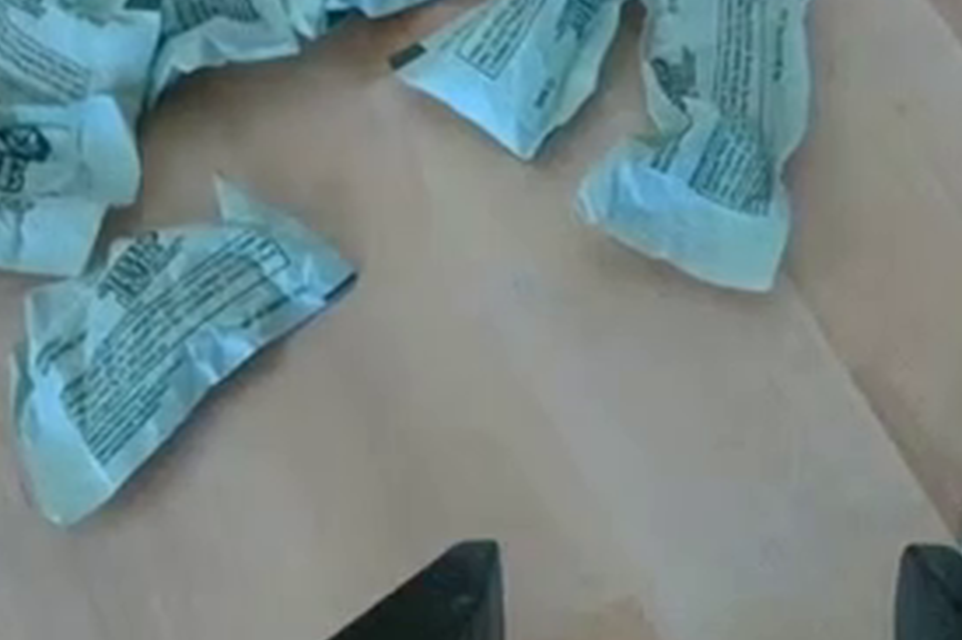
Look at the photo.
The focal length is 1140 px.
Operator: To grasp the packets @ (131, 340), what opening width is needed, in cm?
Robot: 2.6 centimetres.
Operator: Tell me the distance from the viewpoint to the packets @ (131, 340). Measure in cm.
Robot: 16.3 centimetres.
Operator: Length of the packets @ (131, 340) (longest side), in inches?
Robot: 2.0 inches.
